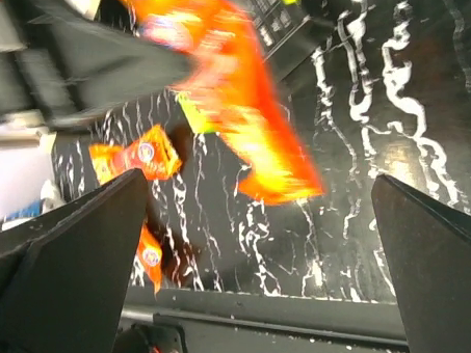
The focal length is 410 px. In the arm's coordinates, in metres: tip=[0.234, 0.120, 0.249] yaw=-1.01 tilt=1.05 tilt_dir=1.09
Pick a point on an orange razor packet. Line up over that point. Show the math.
Orange razor packet: pixel (183, 16)
Going straight down, the gripper lands at: (452, 147)
Gap right in the image ≈ -0.089 m
Gap up in the image ≈ 0.083 m
Image right, in the arm's axes = (cos(yaw), sin(yaw)) = (cos(-1.01), sin(-1.01)) = (0.532, -0.847)
Image up, in the arm's axes = (-sin(yaw), cos(yaw)) = (0.847, 0.532)
Move = gap right × image right + gap up × image up = -0.089 × (0.532, -0.847) + 0.083 × (0.847, 0.532) = (0.023, 0.120) m
Target = tip + move = (0.234, 0.120) + (0.023, 0.120) = (0.257, 0.240) m
Distance to move = √(0.023² + 0.120²) = 0.122 m
Lined up to begin with (within 0.02 m)? 0.122 ≥ 0.02, so no
